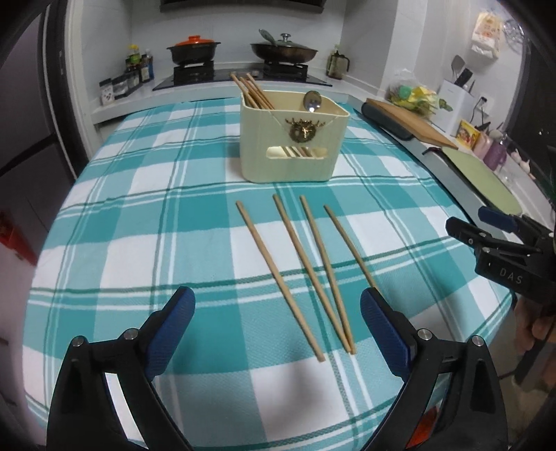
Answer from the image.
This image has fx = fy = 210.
Please compute the straight-line distance between the teal-and-white checked tablecloth at pixel [139, 226] and the spoon at pixel [312, 101]. Use centimetres.
Answer: 35.8 cm.
what depth is the teal-and-white checked tablecloth at pixel [139, 226] at
Use centimetres.
Answer: 25.7 cm.
I'm trying to figure out if the spoon at pixel [312, 101] or the cream utensil box at pixel [292, 139] is closer to the camera. Which?
Answer: The cream utensil box.
the depth at point [298, 271] (centimetres)?
Answer: 23.8 cm.
depth from camera for point [259, 385]
Use centimetres.
Answer: 15.4 cm.
Let me know the depth of point [112, 171]. Use centimetres.
Answer: 33.6 cm.
Report the point-to-point distance between point [169, 343] and the cream utensil box at pixel [292, 139]. Use centimetres.
Answer: 28.3 cm.
Let me know the depth of point [174, 58]. Use centimetres.
Answer: 63.7 cm.
